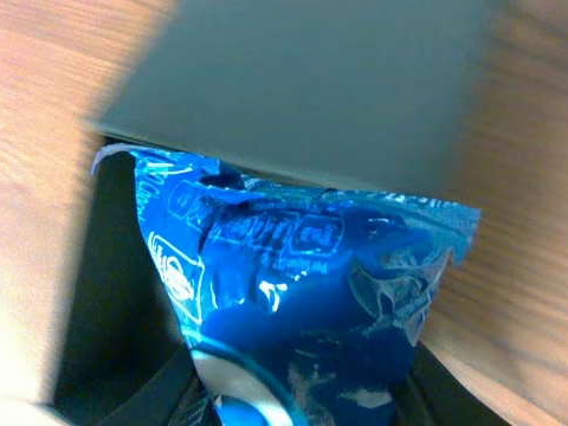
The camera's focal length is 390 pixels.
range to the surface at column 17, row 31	0.383m.
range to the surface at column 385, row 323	0.068m.
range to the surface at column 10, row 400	0.392m.
